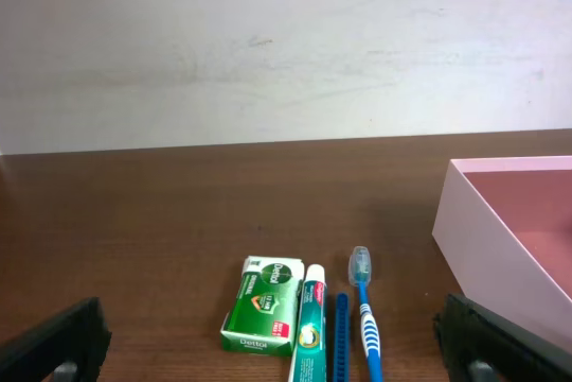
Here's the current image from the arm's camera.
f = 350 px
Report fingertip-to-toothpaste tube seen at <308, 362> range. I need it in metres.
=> 0.180 m away.
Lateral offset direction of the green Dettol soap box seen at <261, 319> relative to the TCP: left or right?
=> left
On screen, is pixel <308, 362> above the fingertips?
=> No.
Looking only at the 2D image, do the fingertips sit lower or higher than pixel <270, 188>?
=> In the 2D image, the fingertips appear lower than pixel <270, 188>.
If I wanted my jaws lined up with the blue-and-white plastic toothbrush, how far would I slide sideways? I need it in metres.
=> It's 0.081 m right.
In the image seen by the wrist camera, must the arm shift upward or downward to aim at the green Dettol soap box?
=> Shift down.
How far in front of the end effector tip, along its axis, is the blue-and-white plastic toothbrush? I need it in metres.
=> 0.193 m ahead.
